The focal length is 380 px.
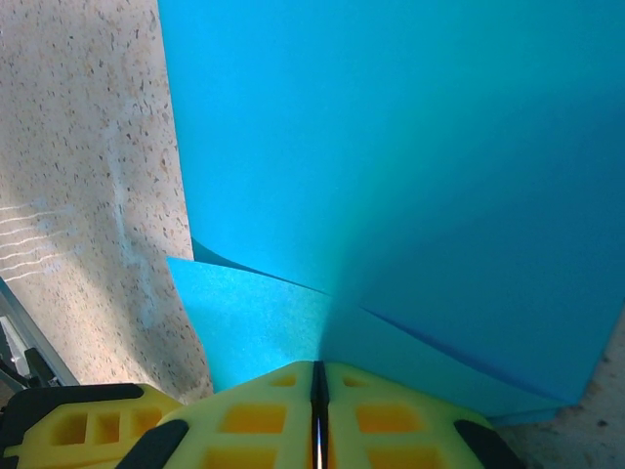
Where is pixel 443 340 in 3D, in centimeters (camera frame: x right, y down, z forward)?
(2.3, 1.8, 6.9)

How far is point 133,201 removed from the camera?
0.14 meters

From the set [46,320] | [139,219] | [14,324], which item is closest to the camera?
[139,219]

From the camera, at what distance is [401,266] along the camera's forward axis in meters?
0.07

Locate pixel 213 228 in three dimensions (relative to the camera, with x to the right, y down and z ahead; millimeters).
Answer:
(-29, -3, 109)

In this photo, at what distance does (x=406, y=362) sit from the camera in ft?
0.25

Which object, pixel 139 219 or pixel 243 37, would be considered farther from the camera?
pixel 139 219

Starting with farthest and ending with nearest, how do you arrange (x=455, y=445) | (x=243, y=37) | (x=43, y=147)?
(x=43, y=147)
(x=243, y=37)
(x=455, y=445)

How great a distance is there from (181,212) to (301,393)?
0.07 meters

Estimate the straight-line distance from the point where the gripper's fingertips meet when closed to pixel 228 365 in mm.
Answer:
44

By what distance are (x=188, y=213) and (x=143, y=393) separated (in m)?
0.07

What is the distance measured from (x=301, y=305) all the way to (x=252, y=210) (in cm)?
2.6

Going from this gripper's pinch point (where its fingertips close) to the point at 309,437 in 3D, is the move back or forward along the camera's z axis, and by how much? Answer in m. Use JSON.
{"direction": "back", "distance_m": 0.035}

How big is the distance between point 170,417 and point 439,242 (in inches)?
2.12

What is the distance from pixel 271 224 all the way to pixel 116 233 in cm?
10.5

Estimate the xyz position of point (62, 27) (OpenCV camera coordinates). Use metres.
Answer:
(-0.096, -0.080, 0.144)

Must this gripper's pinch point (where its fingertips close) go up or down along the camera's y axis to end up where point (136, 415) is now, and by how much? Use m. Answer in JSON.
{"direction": "down", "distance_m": 0.028}

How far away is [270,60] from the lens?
78 millimetres

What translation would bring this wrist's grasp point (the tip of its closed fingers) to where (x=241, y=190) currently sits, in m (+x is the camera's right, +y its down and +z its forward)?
(-0.019, -0.047, 0.003)

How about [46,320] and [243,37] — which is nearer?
[243,37]

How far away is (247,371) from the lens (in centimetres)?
11.7

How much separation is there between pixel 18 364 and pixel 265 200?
1.874ft

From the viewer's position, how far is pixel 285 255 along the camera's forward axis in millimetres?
90

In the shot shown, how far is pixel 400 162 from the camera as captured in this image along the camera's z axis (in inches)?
2.58

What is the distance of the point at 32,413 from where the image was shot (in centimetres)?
12.1

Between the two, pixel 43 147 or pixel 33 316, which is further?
pixel 33 316

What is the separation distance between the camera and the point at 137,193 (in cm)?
13.9
